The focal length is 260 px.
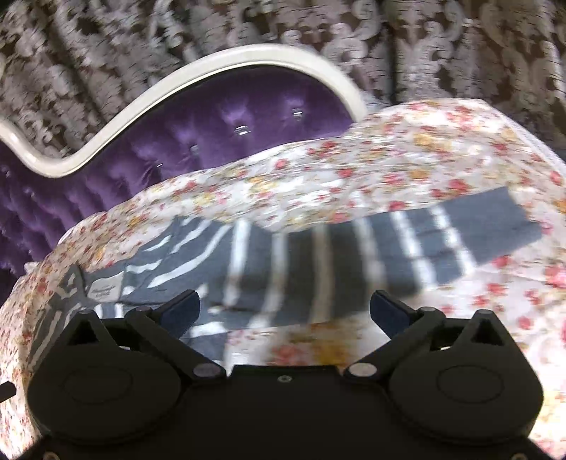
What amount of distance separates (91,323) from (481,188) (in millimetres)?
339

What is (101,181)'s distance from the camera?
48.7 cm

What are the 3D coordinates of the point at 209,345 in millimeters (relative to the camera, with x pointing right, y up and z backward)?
(-63, -94, -198)

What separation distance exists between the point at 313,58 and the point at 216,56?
174 mm

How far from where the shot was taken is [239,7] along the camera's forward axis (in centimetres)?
34.0

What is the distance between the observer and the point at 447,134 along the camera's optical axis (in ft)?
1.052

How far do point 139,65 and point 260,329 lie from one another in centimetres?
51.1

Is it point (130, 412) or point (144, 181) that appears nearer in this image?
point (130, 412)

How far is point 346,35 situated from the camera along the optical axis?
0.364 metres

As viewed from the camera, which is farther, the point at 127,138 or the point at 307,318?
the point at 127,138

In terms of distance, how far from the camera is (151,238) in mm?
360

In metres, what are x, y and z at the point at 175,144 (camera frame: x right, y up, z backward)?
(-0.206, 0.162, -0.444)

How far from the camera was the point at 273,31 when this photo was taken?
37.8cm

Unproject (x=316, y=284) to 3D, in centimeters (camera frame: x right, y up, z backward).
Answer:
(2.5, -4.4, -21.6)

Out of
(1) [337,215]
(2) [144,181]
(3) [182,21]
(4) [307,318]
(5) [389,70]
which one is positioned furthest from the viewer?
(2) [144,181]

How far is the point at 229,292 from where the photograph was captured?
0.742 ft

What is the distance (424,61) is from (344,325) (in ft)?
1.548

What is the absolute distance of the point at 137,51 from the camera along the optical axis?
0.335m

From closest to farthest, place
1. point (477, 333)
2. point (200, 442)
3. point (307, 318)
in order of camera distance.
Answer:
1. point (200, 442)
2. point (477, 333)
3. point (307, 318)

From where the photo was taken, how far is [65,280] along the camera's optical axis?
341 mm

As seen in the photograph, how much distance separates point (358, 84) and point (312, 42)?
121 mm

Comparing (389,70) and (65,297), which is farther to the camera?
(389,70)

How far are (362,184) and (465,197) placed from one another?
12.2cm
